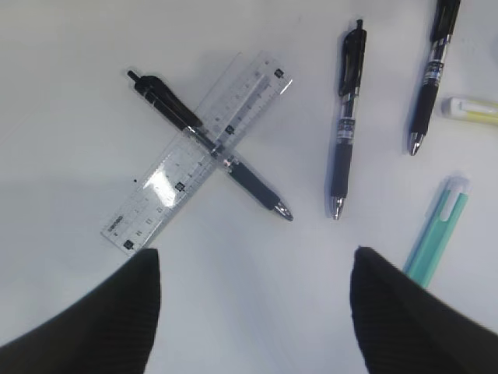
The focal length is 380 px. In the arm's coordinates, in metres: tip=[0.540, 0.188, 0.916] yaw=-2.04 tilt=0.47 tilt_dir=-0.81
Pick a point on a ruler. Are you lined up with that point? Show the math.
Ruler: pixel (184, 167)
Where the gripper would land: (218, 235)
Error right in the image ≈ -0.024 m
Error up in the image ≈ 0.046 m
Image right, in the arm's axes = (cos(yaw), sin(yaw)) = (cos(-2.04), sin(-2.04)) = (-0.452, -0.892)
Image up, in the arm's axes = (-sin(yaw), cos(yaw)) = (0.892, -0.452)
Move = error right × image right + error up × image up = -0.024 × (-0.452, -0.892) + 0.046 × (0.892, -0.452) = (0.052, 0.001) m
New position = tip + move = (0.540, 0.188) + (0.052, 0.001) = (0.592, 0.189) m
Length of the move = √(0.052² + 0.001²) = 0.052 m
Lined up (within 0.02 m)? 0.052 ≥ 0.02, so no
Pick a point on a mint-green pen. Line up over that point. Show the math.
Mint-green pen: pixel (422, 262)
Where the gripper would land: (218, 235)
Error right in the image ≈ 0.146 m
Error up in the image ≈ -0.019 m
Image right, in the arm's axes = (cos(yaw), sin(yaw)) = (cos(-2.04), sin(-2.04)) = (-0.452, -0.892)
Image up, in the arm's axes = (-sin(yaw), cos(yaw)) = (0.892, -0.452)
Move = error right × image right + error up × image up = 0.146 × (-0.452, -0.892) + (-0.019) × (0.892, -0.452) = (-0.083, -0.122) m
New position = tip + move = (0.540, 0.188) + (-0.083, -0.122) = (0.457, 0.066) m
Length of the move = √((-0.083)² + (-0.122)²) = 0.148 m
Lined up before moving (within 0.02 m)? 0.148 ≥ 0.02, so no
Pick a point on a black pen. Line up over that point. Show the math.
Black pen: pixel (417, 132)
Where the gripper would land: (218, 235)
Error right in the image ≈ 0.144 m
Error up in the image ≈ 0.075 m
Image right, in the arm's axes = (cos(yaw), sin(yaw)) = (cos(-2.04), sin(-2.04)) = (-0.452, -0.892)
Image up, in the arm's axes = (-sin(yaw), cos(yaw)) = (0.892, -0.452)
Move = error right × image right + error up × image up = 0.144 × (-0.452, -0.892) + 0.075 × (0.892, -0.452) = (0.002, -0.162) m
New position = tip + move = (0.540, 0.188) + (0.002, -0.162) = (0.542, 0.026) m
Length of the move = √(0.002² + (-0.162)²) = 0.162 m
Lined up before moving (within 0.02 m)? 0.162 ≥ 0.02, so no
